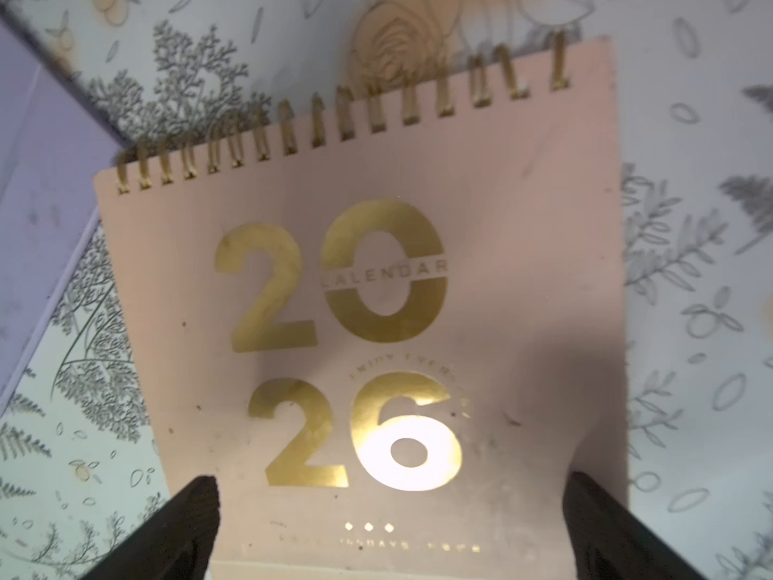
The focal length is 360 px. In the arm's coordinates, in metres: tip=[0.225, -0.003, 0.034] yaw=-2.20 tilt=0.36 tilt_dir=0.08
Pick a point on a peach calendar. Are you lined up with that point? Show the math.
Peach calendar: at (366, 328)
Where the gripper would land: (396, 466)
Offset right in the image ≈ -0.008 m
Offset up in the image ≈ 0.040 m
Image right, in the arm's axes = (cos(yaw), sin(yaw)) = (cos(-2.20), sin(-2.20)) = (-0.589, -0.808)
Image up, in the arm's axes = (-sin(yaw), cos(yaw)) = (0.808, -0.589)
Move = offset right × image right + offset up × image up = -0.008 × (-0.589, -0.808) + 0.040 × (0.808, -0.589) = (0.037, -0.017) m
Goal = tip + move = (0.225, -0.003) + (0.037, -0.017) = (0.262, -0.020) m
Length of the move = √(0.037² + (-0.017)²) = 0.041 m
Lined up (within 0.02 m)? 0.041 ≥ 0.02, so no
